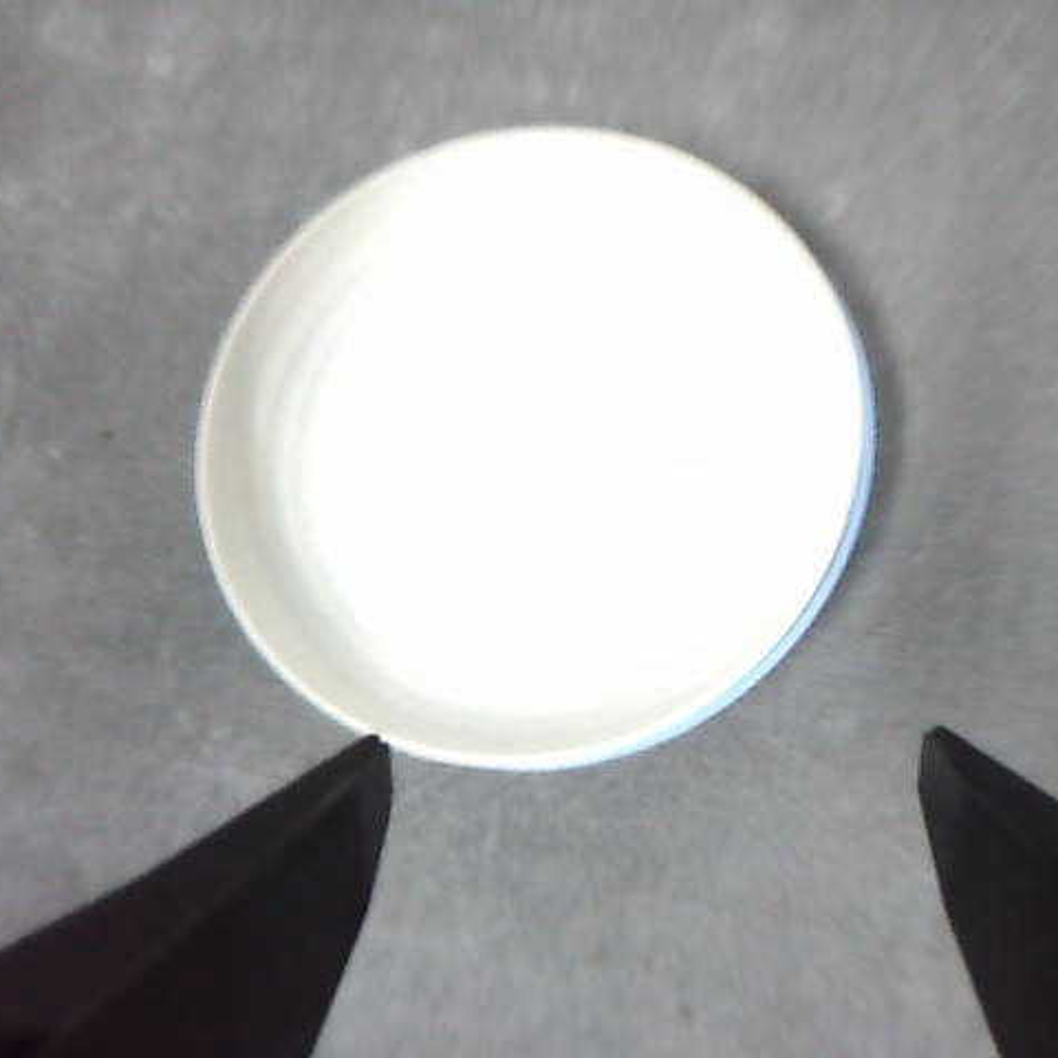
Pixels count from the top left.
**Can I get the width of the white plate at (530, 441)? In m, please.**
0.218 metres.

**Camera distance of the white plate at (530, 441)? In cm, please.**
33.2 centimetres.

